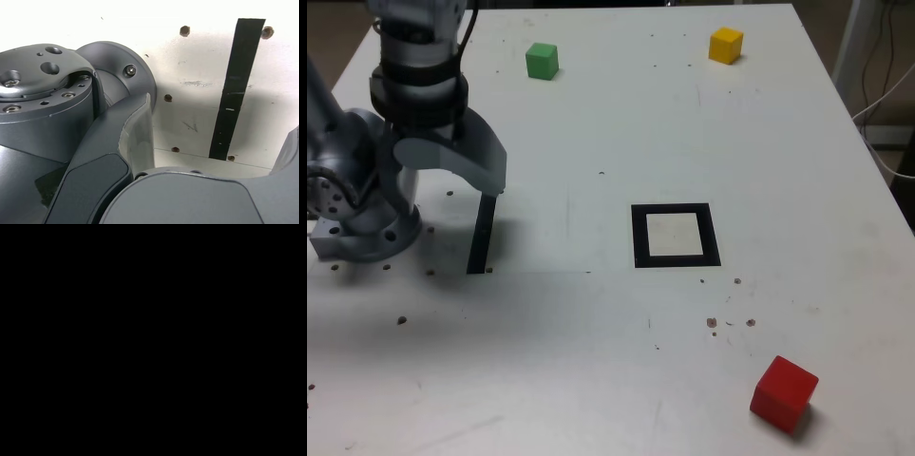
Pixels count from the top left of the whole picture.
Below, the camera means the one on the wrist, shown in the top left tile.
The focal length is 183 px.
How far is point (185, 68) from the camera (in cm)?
17.2
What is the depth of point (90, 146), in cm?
8.0
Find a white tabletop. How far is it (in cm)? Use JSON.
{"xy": [201, 61], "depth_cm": 16.6}
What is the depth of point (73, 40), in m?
0.186
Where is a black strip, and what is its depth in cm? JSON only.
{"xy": [238, 89], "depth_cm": 17.0}
